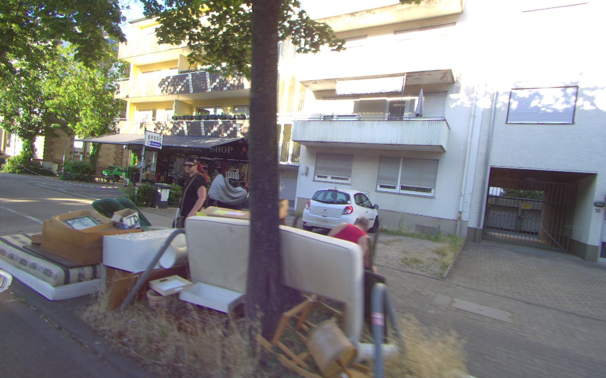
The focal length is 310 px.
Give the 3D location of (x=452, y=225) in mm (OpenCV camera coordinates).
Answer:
(5925, 1066, 12429)

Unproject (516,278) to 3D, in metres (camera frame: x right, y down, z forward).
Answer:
(4.66, 1.72, 6.83)

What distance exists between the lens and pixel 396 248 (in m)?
8.76

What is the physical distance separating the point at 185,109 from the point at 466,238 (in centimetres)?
1755

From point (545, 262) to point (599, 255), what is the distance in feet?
8.70

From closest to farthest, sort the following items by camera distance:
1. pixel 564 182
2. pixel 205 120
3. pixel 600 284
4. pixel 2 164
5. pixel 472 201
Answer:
pixel 600 284, pixel 472 201, pixel 564 182, pixel 205 120, pixel 2 164

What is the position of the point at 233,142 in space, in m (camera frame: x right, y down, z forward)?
(-3.73, -2.80, 16.47)

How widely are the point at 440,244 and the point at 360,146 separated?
17.1ft

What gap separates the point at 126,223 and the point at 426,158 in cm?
1181

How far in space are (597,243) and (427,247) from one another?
5.98 m

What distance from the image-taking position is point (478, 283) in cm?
613

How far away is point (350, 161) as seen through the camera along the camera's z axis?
14771 mm

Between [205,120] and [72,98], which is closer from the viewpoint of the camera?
[205,120]

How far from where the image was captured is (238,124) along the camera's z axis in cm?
1643

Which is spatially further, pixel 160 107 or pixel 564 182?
pixel 160 107

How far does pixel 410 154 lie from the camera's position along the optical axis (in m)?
13.3

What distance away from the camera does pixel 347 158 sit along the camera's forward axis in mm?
14887

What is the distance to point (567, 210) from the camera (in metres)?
13.9

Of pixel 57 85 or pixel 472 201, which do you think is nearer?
pixel 472 201

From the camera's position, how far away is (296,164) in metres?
16.4

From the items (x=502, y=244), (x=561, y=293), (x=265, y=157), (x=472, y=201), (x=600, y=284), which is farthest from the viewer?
(x=502, y=244)

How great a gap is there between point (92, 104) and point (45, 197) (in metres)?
15.1

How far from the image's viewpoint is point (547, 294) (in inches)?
230
